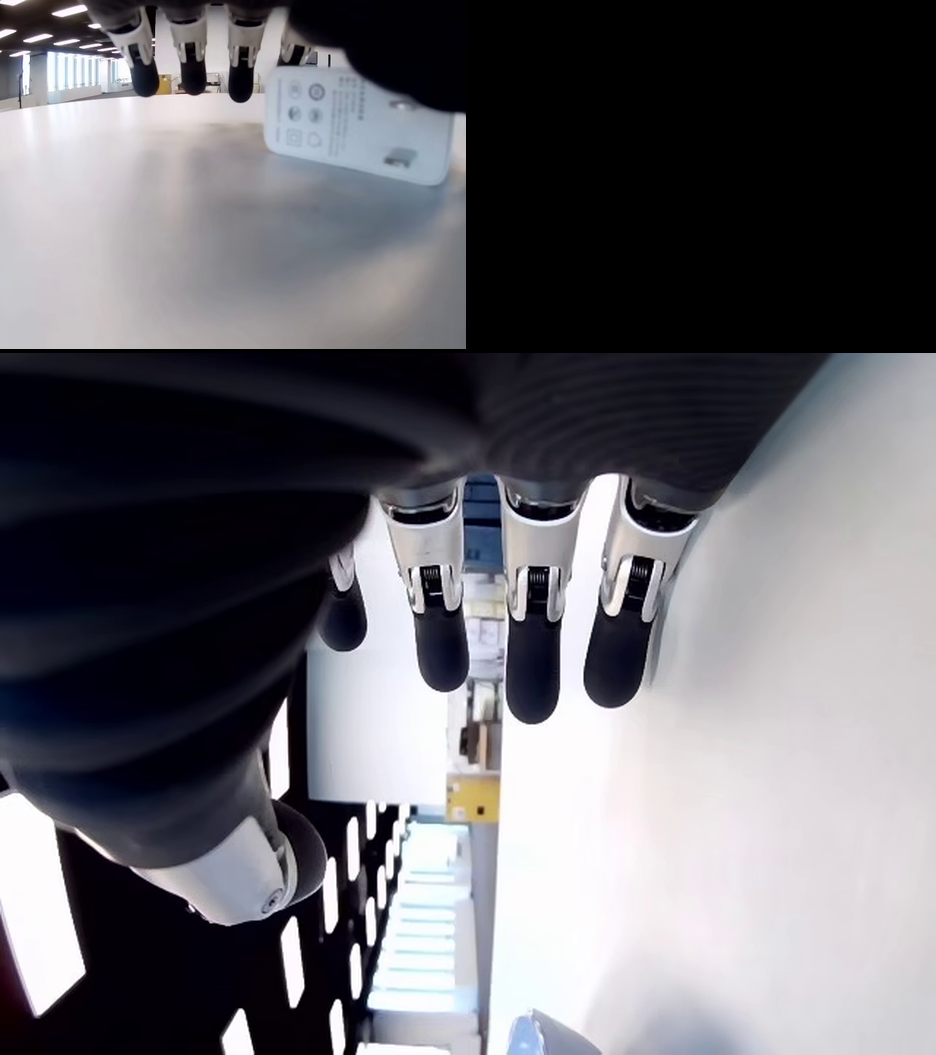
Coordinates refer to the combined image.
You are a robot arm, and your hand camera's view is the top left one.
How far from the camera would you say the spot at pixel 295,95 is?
8.8 cm
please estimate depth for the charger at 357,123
7.7 cm
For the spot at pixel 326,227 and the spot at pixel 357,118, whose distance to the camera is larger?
the spot at pixel 357,118
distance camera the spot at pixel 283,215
5.5 cm
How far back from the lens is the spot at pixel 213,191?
6.7 cm
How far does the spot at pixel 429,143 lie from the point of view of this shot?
6.4 cm
